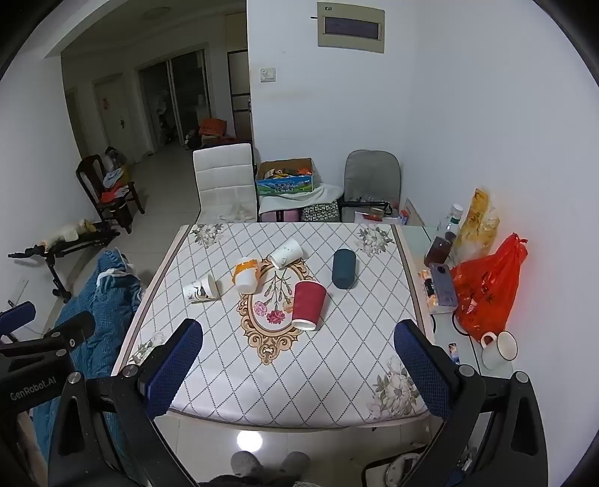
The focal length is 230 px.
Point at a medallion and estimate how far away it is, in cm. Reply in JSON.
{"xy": [271, 311], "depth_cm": 62.6}
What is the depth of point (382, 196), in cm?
146.5
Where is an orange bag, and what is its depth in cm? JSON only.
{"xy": [490, 288], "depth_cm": 45.8}
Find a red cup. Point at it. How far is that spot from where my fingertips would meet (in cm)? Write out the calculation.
Where the fingertips would meet: pixel (300, 318), depth ≈ 12.9 cm
Red cup: pixel (308, 305), depth ≈ 56.2 cm
Ahead = object depth − fingertip depth = 56.2 − 12.9 = 43.3 cm
Right of the fingertips ≈ 2.4 cm
Down from the fingertips ≈ 8.9 cm
Total distance = √(ahead² + right² + down²) = √(43.3² + 2.4² + 8.9²) = 44.3 cm
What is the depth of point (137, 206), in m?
2.241
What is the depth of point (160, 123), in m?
3.977
